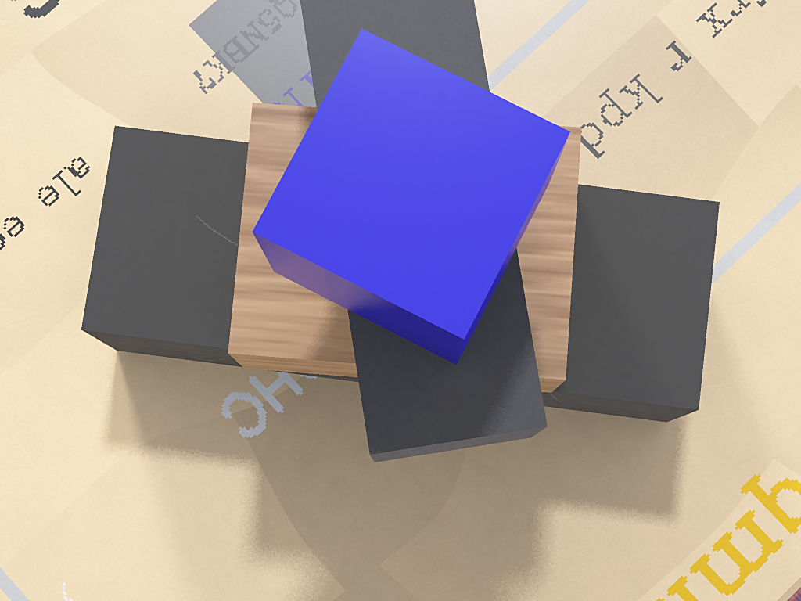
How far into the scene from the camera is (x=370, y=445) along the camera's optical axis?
9.25 inches

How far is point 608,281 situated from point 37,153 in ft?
0.451

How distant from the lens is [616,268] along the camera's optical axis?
29.9 cm

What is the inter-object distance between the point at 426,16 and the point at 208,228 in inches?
3.05

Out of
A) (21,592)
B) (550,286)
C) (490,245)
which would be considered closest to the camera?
(490,245)

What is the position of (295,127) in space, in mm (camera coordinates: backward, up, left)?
(-276, 33, 20)

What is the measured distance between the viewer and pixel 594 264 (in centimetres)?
29.9

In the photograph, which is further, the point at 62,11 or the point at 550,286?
the point at 62,11

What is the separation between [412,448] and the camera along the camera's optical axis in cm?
23.5

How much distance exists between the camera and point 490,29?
13.57 inches

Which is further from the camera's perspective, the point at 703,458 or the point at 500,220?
the point at 703,458

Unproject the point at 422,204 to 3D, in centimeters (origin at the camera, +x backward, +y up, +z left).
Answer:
(-20.6, 1.4, -0.3)

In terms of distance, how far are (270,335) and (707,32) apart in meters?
0.140

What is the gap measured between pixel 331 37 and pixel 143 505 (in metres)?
0.131

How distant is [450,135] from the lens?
208mm

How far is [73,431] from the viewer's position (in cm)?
33.1

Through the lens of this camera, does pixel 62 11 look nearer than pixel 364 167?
No

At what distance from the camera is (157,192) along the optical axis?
0.301 m

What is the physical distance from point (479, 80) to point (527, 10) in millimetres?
108

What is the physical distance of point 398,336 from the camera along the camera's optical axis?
23.7 centimetres

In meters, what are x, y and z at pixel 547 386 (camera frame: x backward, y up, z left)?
(-0.283, -0.017, -0.028)

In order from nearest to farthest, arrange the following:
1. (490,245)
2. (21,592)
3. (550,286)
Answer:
(490,245) < (550,286) < (21,592)

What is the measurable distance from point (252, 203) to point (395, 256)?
0.074m
